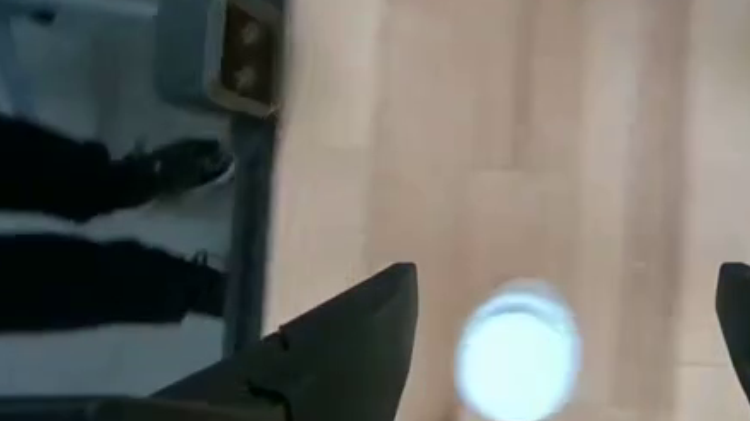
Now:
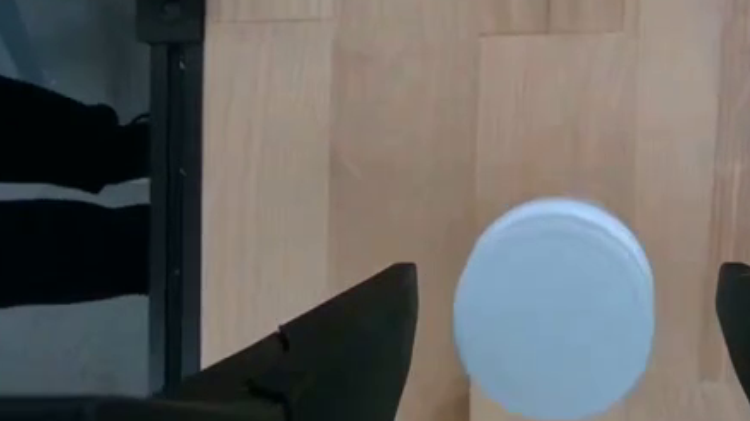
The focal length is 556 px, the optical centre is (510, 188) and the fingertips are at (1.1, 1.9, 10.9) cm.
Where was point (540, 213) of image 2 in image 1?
[512, 297]
